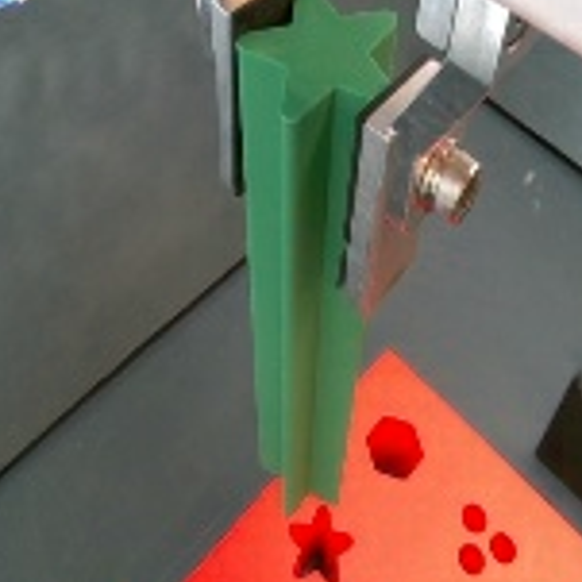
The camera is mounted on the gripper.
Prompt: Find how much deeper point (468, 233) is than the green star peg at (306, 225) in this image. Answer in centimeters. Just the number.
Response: 39.7

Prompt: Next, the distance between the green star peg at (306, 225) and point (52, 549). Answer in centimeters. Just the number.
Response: 32.5

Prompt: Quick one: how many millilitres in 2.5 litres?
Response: 2500 mL

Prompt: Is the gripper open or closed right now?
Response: It's closed on the green peg.

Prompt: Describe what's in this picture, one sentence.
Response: Metal gripper jaws hold a long green star-shaped peg above a red board with cut-out holes, over a dark grey surface.

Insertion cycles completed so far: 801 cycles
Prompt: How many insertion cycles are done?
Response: 801 cycles

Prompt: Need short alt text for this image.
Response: Gripper holding a green star-shaped peg

